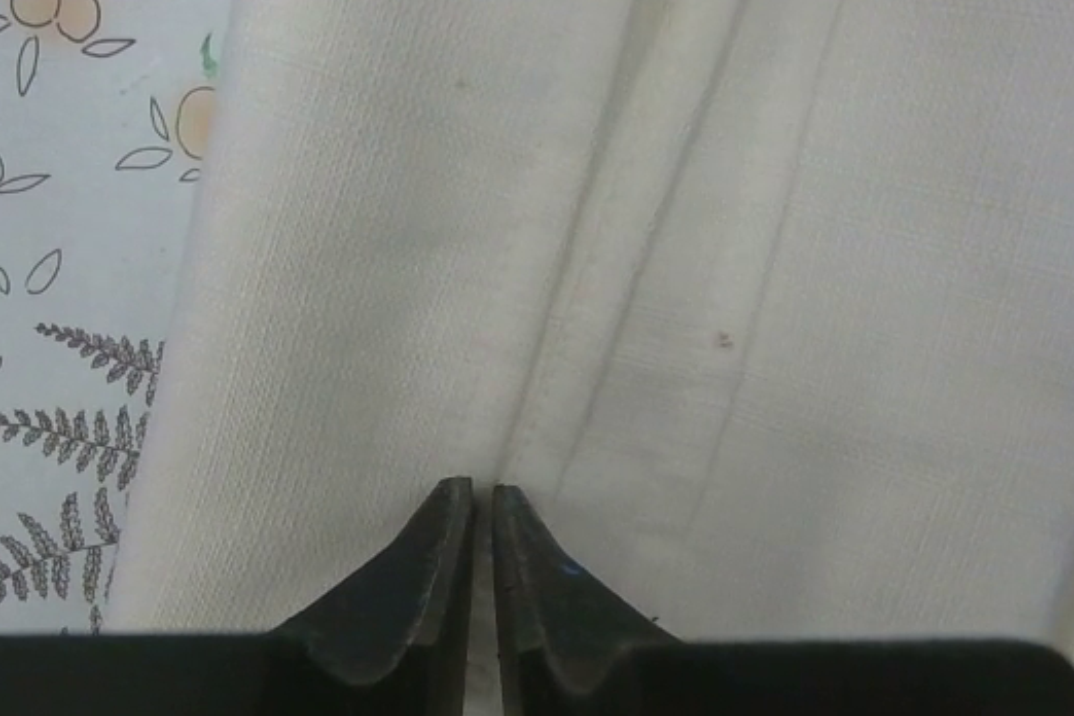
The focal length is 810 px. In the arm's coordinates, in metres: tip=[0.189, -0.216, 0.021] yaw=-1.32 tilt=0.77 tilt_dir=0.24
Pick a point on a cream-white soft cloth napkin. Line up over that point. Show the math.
Cream-white soft cloth napkin: at (731, 227)
Where the gripper would land: (480, 501)
Error right in the image ≈ 0.044 m
Error up in the image ≈ 0.050 m
Image right, in the arm's axes = (cos(yaw), sin(yaw)) = (cos(-1.32), sin(-1.32)) = (0.248, -0.969)
Image up, in the arm's axes = (-sin(yaw), cos(yaw)) = (0.969, 0.248)
Move = error right × image right + error up × image up = 0.044 × (0.248, -0.969) + 0.050 × (0.969, 0.248) = (0.059, -0.030) m
Target = tip + move = (0.189, -0.216) + (0.059, -0.030) = (0.248, -0.246) m
Distance to move = √(0.059² + (-0.030)²) = 0.066 m
Lined up before moving (within 0.02 m)? 0.066 ≥ 0.02, so no
